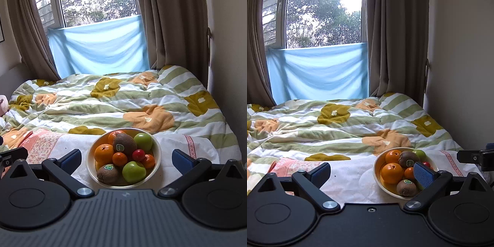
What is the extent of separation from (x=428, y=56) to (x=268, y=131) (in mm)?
1630

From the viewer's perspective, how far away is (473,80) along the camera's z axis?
77.9 cm

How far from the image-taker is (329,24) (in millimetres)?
1206

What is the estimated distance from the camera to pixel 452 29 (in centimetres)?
84.9

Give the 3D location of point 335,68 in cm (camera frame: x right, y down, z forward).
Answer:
(-38.0, -60.0, 143.4)

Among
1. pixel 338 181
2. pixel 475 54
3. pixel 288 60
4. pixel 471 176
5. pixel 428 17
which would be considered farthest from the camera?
pixel 288 60

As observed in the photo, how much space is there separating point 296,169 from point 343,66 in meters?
1.295

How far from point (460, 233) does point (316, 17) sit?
5.711 feet

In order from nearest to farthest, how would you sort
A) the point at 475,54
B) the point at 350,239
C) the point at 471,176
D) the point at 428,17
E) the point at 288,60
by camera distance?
the point at 350,239, the point at 471,176, the point at 475,54, the point at 428,17, the point at 288,60

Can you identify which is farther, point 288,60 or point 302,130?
point 288,60

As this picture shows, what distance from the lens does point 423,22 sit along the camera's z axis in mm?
1106

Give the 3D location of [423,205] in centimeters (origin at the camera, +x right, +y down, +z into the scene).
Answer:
(2.6, 4.0, 5.8)

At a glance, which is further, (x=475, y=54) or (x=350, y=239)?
(x=475, y=54)

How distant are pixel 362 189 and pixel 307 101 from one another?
1.060 meters

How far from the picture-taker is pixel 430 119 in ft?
3.329

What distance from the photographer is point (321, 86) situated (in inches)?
58.45

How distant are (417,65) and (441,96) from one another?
424mm

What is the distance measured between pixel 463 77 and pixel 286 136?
52.78 inches

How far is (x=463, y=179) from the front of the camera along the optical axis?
0.084 meters

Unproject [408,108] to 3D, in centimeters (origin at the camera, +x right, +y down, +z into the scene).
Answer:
(31.1, -12.9, 114.8)

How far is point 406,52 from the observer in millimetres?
1253

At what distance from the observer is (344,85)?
5.025 ft

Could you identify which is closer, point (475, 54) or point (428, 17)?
point (475, 54)
